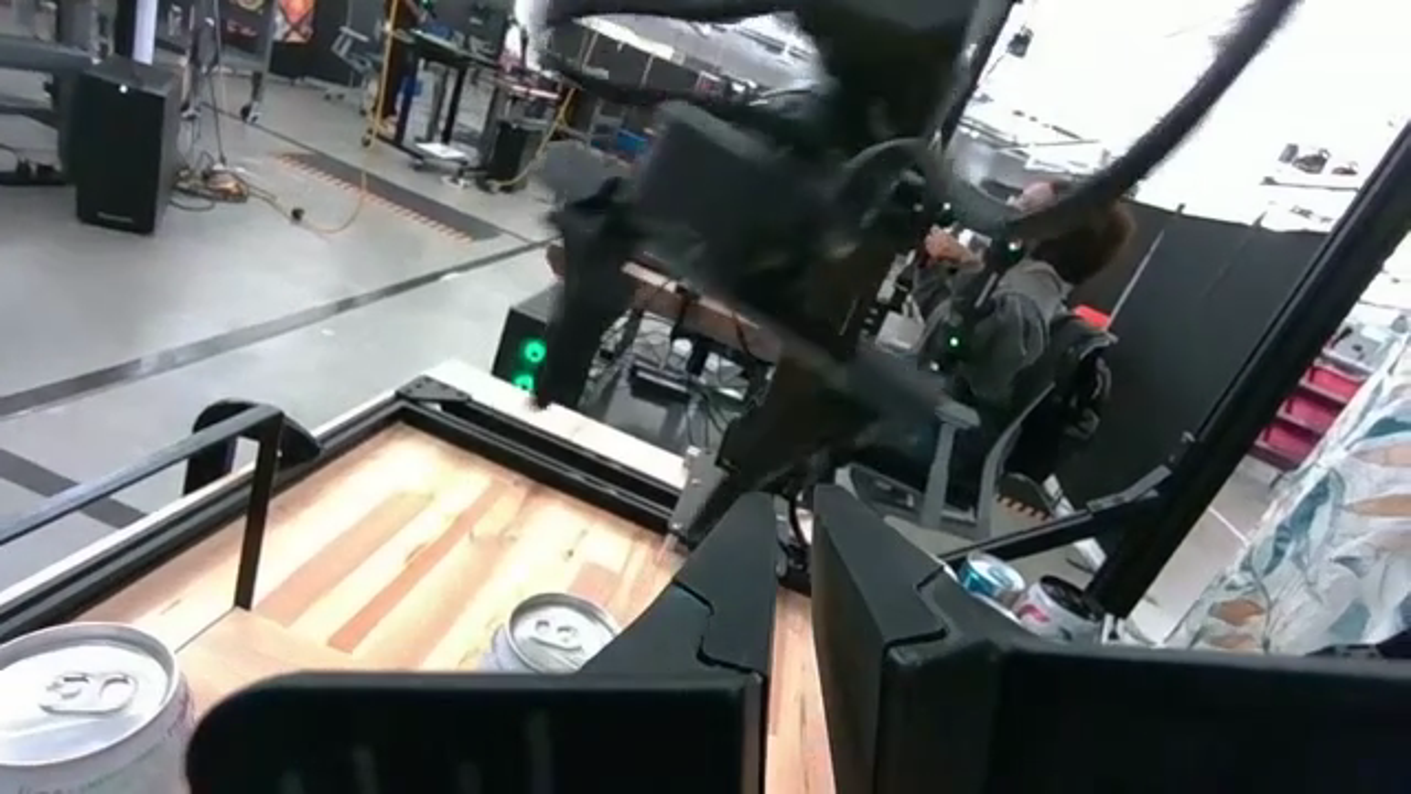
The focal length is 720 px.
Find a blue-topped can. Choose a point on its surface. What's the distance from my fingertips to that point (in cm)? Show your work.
Where the fingertips would meet: at (776, 528), depth ≈ 11.0 cm
Blue-topped can: at (986, 565), depth ≈ 63.5 cm
Ahead = object depth - fingertip depth = 63.5 - 11.0 = 52.5 cm
Right of the fingertips ≈ 23.7 cm
Down from the fingertips ≈ 12.6 cm
Distance = sqrt(ahead^2 + right^2 + down^2) = sqrt(52.5^2 + 23.7^2 + 12.6^2) = 59.0 cm
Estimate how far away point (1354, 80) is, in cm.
358.5
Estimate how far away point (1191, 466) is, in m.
0.643
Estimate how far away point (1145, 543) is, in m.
0.671
